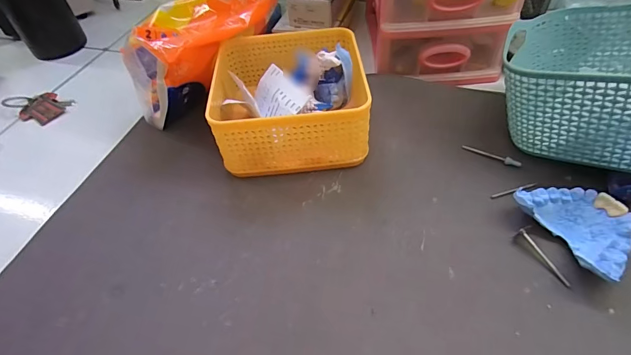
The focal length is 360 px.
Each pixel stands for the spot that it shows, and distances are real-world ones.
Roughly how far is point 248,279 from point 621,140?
27.4 centimetres

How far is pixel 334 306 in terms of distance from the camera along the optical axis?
0.242 metres

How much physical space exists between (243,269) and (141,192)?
0.122 meters

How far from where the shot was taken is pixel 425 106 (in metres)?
0.364

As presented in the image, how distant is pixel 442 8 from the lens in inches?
12.99

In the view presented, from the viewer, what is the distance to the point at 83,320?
248 mm

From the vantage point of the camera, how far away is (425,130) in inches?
13.57

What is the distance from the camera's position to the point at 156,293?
25.9cm

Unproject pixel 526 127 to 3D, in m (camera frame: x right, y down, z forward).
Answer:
(0.167, -0.039, 0.289)

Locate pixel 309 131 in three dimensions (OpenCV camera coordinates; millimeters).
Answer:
(-5, -36, 288)

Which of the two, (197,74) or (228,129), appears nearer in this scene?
(228,129)

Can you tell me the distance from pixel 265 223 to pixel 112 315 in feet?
0.400

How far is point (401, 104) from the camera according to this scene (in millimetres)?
366

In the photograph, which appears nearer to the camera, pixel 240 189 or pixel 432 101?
pixel 240 189

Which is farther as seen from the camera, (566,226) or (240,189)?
(240,189)

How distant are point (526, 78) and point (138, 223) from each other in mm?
315

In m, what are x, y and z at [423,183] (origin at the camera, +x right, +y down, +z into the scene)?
(0.090, 0.005, 0.304)

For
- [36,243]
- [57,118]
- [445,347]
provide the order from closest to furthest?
1. [445,347]
2. [36,243]
3. [57,118]

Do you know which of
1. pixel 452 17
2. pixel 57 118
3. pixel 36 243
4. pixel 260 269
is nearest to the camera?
pixel 260 269

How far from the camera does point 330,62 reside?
12.04 inches

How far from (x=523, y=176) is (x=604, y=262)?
3.72 inches

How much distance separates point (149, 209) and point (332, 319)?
0.174 meters

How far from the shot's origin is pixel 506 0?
0.328 m
